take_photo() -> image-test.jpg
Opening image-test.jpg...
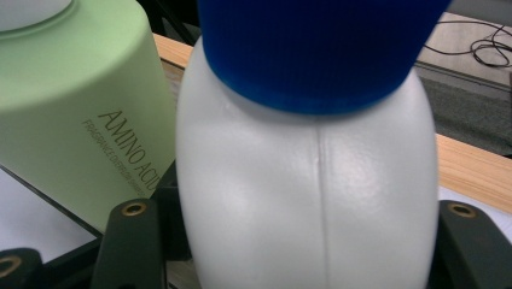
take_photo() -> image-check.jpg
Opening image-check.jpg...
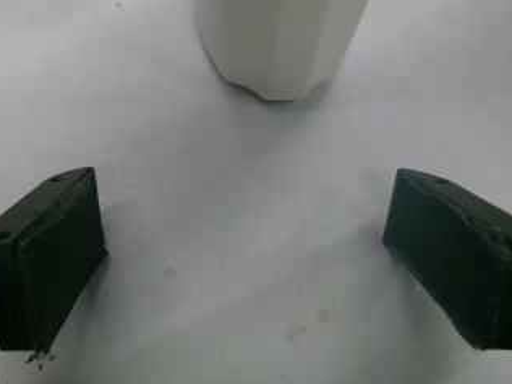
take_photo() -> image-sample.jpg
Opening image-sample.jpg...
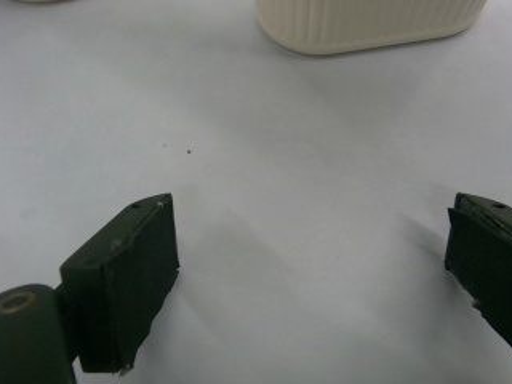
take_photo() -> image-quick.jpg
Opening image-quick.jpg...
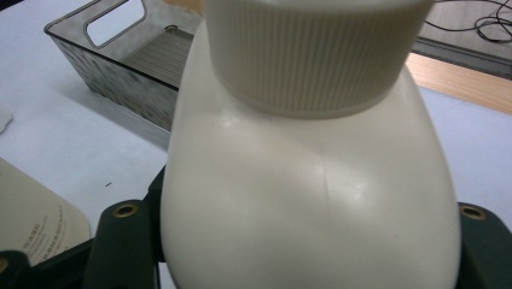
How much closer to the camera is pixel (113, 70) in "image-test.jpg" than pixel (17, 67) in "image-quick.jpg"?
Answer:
24.4 cm
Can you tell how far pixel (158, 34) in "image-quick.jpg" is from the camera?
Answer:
36.6 cm
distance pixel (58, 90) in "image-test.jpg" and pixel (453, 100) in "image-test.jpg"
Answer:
154.6 cm
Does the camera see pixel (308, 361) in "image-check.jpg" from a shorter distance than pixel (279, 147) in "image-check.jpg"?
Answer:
yes
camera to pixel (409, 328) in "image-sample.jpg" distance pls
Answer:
9.5 cm
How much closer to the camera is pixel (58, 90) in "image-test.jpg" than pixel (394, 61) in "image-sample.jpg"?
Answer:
5.9 cm
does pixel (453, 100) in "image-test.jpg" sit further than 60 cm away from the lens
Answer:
yes
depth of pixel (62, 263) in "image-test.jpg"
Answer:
6.9 cm
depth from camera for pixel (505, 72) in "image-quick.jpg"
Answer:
125.9 cm
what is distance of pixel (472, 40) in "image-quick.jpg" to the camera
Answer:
141.0 cm
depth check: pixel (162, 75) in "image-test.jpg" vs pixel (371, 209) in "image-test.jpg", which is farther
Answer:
pixel (162, 75) in "image-test.jpg"
